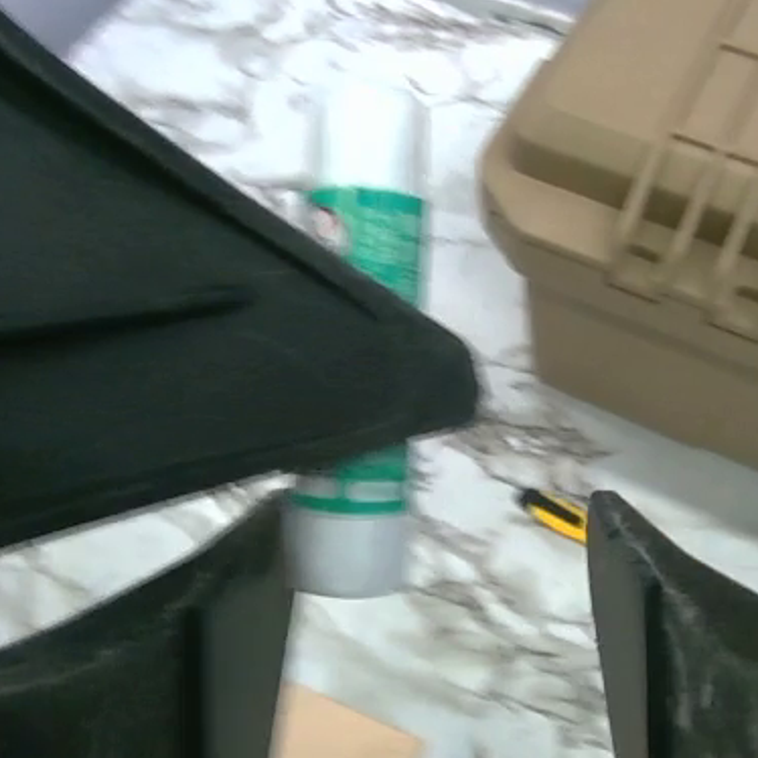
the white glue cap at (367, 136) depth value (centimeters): 11
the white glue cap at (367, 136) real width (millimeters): 16
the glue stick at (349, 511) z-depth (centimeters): 11
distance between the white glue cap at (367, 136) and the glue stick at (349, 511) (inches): 2
